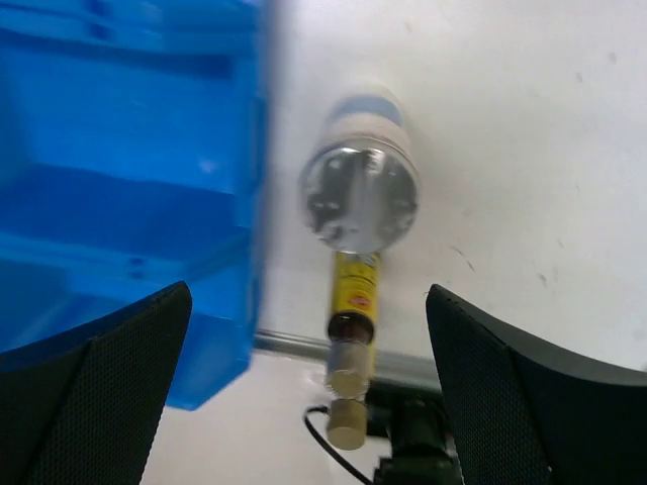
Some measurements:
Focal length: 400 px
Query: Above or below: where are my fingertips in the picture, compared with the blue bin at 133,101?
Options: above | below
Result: below
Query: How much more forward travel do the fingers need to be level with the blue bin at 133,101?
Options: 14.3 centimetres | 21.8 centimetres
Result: 21.8 centimetres
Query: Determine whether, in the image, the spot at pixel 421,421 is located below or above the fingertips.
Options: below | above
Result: below
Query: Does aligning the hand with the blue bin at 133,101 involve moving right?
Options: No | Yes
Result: No
